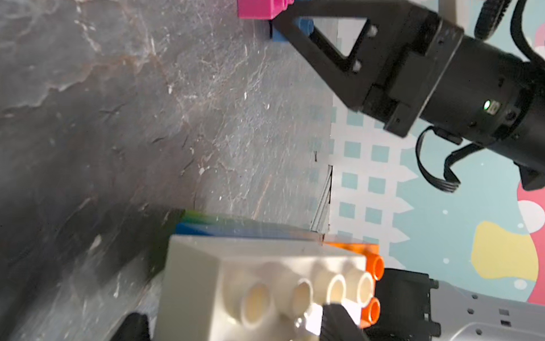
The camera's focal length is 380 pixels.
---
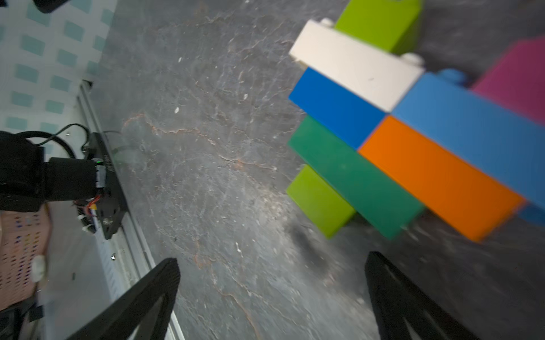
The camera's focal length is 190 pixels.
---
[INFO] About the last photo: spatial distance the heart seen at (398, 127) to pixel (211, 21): 0.215m
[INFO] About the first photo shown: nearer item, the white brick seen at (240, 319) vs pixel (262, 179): The white brick seen at (240, 319)
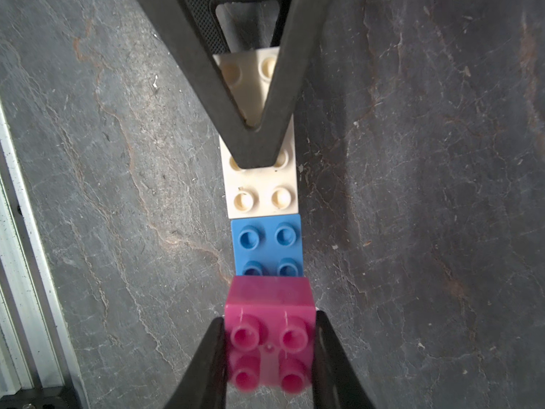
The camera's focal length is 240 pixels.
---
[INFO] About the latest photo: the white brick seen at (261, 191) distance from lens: 0.102m
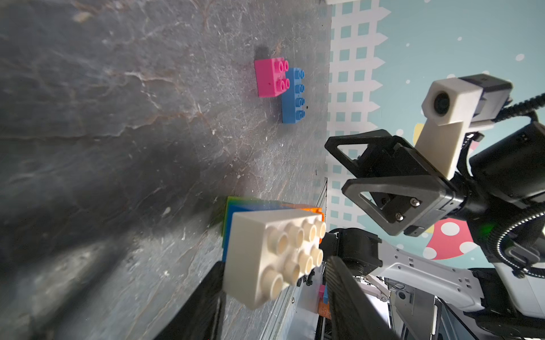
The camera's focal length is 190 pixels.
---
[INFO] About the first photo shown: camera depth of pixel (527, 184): 0.274m
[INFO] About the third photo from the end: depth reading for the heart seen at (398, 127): 0.073m
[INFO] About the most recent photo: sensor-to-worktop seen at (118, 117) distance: 0.082m
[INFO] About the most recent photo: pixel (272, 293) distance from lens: 0.085m
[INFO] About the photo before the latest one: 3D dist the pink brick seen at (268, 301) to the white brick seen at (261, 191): 0.040m
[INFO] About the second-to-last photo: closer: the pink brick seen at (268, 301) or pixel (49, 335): The pink brick seen at (268, 301)
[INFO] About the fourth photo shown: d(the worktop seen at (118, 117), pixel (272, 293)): 0.098m
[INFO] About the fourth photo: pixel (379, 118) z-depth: 0.601m
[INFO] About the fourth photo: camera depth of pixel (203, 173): 0.131m
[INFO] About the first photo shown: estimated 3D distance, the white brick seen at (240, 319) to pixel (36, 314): 0.051m
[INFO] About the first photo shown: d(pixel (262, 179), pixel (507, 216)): 0.579m
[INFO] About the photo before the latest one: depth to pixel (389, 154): 0.180m
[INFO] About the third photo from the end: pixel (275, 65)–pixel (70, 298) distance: 0.563m
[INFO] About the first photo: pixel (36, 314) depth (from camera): 0.094m
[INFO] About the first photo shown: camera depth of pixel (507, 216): 0.703m
